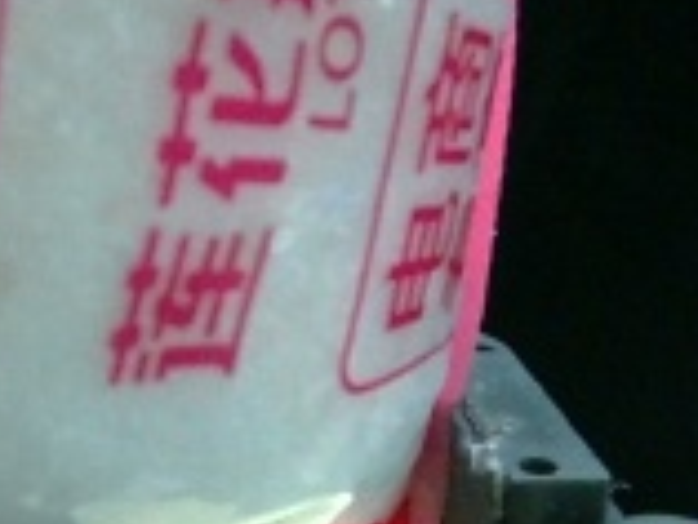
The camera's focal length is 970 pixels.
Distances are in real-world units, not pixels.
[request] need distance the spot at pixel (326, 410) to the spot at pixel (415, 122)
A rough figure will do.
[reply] Approximately 2 centimetres
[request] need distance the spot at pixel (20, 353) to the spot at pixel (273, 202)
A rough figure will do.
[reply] Approximately 2 centimetres
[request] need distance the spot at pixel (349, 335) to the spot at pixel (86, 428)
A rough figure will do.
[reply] Approximately 2 centimetres
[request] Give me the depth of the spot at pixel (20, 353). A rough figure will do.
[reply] Approximately 5 centimetres
